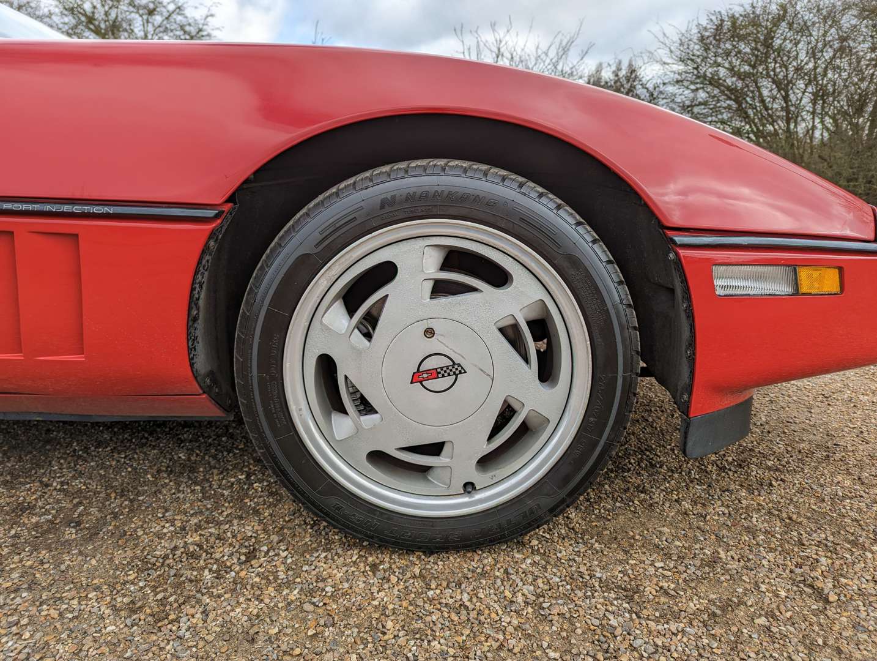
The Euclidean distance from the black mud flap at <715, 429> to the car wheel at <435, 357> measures 50.2 cm.
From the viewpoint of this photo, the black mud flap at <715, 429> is 106.5 cm away.
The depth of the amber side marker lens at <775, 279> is 99.2 cm.
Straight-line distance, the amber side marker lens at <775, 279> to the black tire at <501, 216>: 45.4 cm.
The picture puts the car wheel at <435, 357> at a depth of 100.7 cm.
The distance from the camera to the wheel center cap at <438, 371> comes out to 101.1 cm.
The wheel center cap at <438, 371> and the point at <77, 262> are 58.5 cm apart.
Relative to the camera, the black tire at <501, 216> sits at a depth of 95.7 cm.
